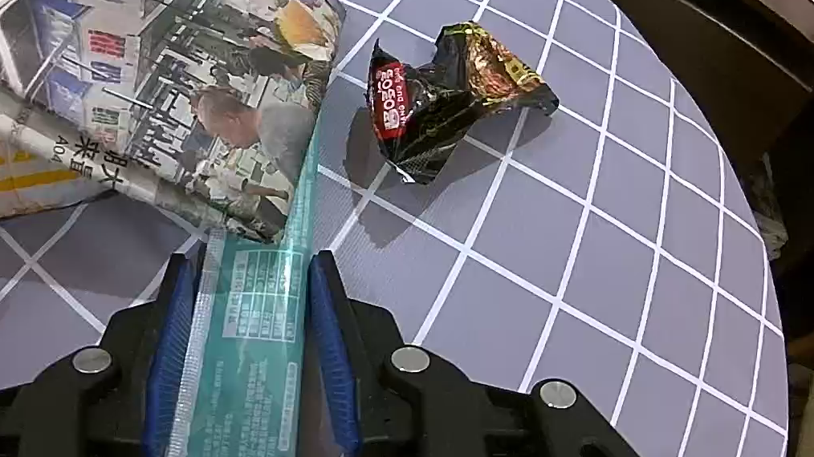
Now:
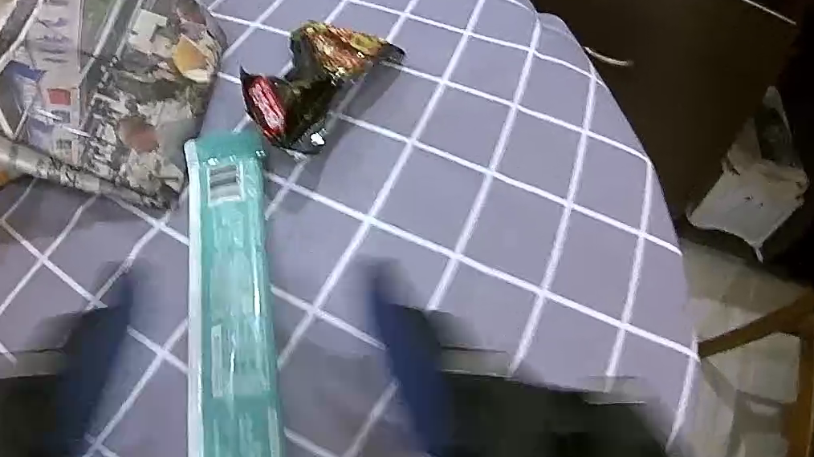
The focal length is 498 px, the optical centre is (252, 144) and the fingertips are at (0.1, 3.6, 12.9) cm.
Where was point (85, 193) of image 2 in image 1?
[131, 204]
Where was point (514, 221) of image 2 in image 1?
[678, 306]
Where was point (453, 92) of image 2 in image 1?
[611, 144]
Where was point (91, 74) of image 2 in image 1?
[158, 24]
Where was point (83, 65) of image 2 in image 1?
[148, 11]
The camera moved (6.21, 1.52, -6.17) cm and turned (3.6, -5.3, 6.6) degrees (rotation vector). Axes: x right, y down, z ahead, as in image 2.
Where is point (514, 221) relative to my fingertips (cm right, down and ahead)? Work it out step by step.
In image 1: (678, 306)
Lens distortion: too large to triangulate
Depth by eye ≈ 15.5 cm
Right of the camera ≈ 9.1 cm
Down from the camera ≈ 2.7 cm
From the fingertips = (right, down, depth) - fingertips = (9.1, 2.7, 15.5) - (0.1, 3.6, 12.9) = (9.0, -0.9, 2.6) cm
Between the fingers? no
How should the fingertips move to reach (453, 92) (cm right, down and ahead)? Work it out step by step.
In image 1: (611, 144)
Lens distortion: too large to triangulate
Depth by eye ≈ 19.7 cm
Right of the camera ≈ 8.5 cm
Down from the camera ≈ -2.2 cm
From the fingertips = (right, down, depth) - fingertips = (8.5, -2.2, 19.7) - (0.1, 3.6, 12.9) = (8.4, -5.8, 6.8) cm
Between the fingers? no
